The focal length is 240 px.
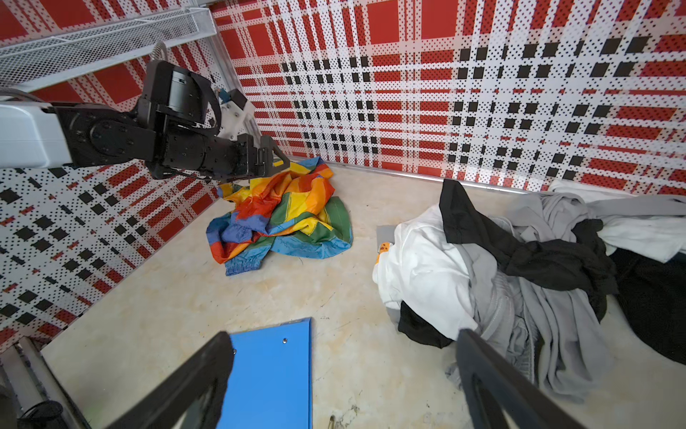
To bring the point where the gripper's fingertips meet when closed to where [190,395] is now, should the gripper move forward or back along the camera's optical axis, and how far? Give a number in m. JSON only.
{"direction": "back", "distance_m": 0.019}

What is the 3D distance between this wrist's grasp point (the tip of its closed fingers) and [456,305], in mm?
286

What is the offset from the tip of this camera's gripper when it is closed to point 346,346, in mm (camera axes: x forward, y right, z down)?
(297, -1, 158)

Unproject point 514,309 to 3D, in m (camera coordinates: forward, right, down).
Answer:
(0.334, 0.231, 0.129)

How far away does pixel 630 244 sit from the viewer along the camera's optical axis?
13.76 inches

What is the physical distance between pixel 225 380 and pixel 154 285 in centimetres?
62.0

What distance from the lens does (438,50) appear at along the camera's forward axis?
506mm

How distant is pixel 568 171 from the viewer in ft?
1.756

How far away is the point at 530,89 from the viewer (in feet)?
1.572

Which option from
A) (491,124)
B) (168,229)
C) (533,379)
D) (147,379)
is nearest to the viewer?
(533,379)

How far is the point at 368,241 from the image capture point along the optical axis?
539 millimetres

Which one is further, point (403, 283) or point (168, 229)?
point (168, 229)

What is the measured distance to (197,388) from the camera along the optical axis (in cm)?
7.8

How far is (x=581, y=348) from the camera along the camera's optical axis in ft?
0.979

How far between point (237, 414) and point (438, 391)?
287 mm

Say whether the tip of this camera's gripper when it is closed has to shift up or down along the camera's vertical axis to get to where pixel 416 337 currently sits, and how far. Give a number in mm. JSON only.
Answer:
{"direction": "down", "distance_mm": 132}

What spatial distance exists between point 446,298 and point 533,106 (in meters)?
0.427

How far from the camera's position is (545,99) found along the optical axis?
1.567 ft

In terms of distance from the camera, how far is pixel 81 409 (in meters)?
0.393

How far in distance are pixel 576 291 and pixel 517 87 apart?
1.222 feet

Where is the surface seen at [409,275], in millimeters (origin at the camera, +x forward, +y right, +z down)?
(399, 103, 102)

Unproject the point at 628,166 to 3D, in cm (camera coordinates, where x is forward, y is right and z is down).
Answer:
(47.5, 55.6, -8.0)

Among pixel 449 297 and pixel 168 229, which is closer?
pixel 449 297

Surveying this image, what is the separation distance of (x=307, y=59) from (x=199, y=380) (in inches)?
28.37

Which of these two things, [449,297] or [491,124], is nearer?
[449,297]

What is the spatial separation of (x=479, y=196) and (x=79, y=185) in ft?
3.034

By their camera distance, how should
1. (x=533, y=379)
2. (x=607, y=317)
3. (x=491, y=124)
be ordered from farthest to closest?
(x=491, y=124), (x=607, y=317), (x=533, y=379)
